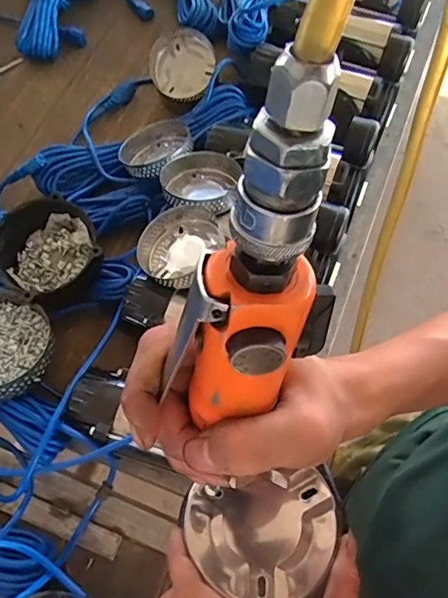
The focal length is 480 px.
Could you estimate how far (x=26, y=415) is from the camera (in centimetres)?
56.6

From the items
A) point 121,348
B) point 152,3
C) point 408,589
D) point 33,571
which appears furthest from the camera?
point 152,3

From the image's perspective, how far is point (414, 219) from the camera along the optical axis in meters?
1.774

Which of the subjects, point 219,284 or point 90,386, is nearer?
point 219,284

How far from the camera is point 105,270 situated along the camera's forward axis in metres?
0.664

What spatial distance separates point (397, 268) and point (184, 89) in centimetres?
118.3

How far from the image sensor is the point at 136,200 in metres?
0.714

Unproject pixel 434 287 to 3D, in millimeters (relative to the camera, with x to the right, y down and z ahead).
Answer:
(778, -40, 1775)

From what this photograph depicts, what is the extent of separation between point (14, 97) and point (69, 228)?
1.148ft

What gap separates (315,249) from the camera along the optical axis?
59.6 cm

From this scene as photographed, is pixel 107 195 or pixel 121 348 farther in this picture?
pixel 107 195

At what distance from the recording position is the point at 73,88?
889 mm

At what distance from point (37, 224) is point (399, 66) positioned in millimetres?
577

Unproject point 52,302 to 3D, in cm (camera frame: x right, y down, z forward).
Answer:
(-22.9, 0.7, 65.4)

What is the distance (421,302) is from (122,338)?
132.0 cm

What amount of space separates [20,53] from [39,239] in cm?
43.1

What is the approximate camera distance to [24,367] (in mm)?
585

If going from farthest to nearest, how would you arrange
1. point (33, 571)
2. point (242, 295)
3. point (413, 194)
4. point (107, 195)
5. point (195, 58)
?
point (413, 194), point (195, 58), point (107, 195), point (33, 571), point (242, 295)

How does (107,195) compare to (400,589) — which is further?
(107,195)

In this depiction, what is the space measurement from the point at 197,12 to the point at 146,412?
0.909 m

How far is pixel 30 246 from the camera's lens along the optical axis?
26.18 inches

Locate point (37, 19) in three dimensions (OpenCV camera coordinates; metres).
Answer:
(-0.329, -0.491, 0.891)

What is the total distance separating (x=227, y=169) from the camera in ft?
2.216
